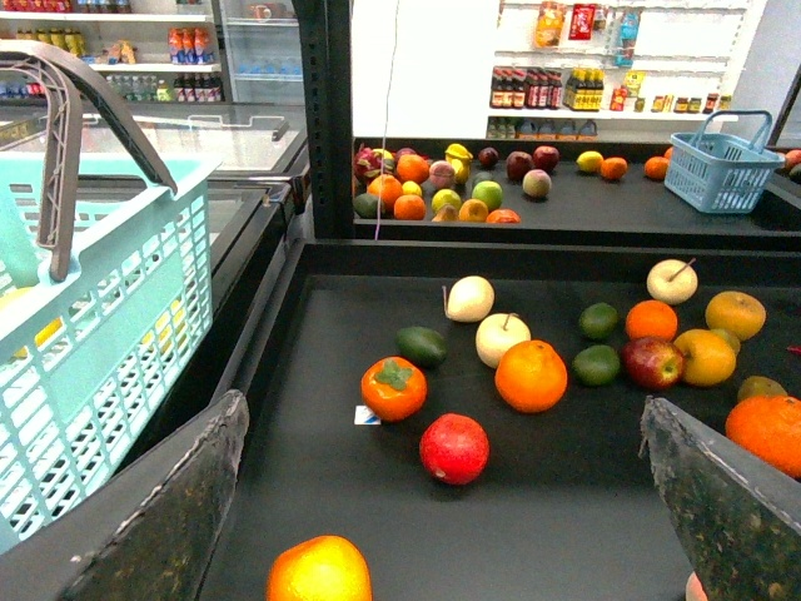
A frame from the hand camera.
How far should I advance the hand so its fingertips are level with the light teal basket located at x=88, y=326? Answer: 20.2 cm
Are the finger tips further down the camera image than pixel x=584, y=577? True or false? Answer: false
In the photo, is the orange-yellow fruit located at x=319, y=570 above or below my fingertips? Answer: below
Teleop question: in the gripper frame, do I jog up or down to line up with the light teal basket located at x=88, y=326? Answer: down
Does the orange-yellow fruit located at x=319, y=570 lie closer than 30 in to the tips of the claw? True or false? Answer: true
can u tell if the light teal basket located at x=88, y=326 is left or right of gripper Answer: left
